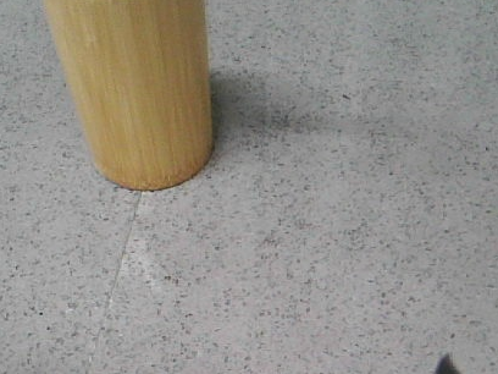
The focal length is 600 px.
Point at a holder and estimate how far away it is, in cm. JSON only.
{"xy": [128, 78], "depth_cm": 30.2}
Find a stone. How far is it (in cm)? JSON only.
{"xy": [111, 292], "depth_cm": 33.6}
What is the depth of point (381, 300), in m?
0.331
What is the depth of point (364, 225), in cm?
36.0
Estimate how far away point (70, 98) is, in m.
0.424
